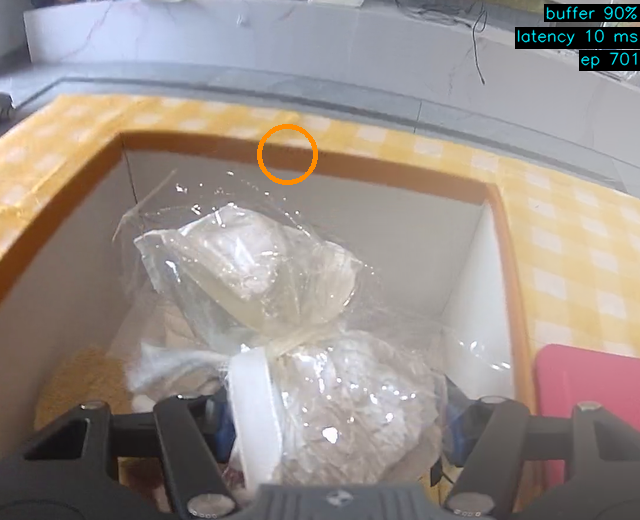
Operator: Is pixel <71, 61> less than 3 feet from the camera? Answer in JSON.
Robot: {"value": false}
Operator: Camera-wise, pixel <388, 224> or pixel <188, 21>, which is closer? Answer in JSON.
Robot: {"value": "pixel <388, 224>"}
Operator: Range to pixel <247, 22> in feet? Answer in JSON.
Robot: {"value_ft": 5}
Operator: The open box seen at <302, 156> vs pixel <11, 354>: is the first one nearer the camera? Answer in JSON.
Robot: {"value": false}
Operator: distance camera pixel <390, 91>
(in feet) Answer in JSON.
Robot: {"value_ft": 5}
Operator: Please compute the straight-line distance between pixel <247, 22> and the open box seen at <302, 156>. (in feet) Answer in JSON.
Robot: {"value_ft": 5}
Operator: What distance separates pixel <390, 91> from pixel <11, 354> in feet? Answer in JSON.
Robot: {"value_ft": 5}
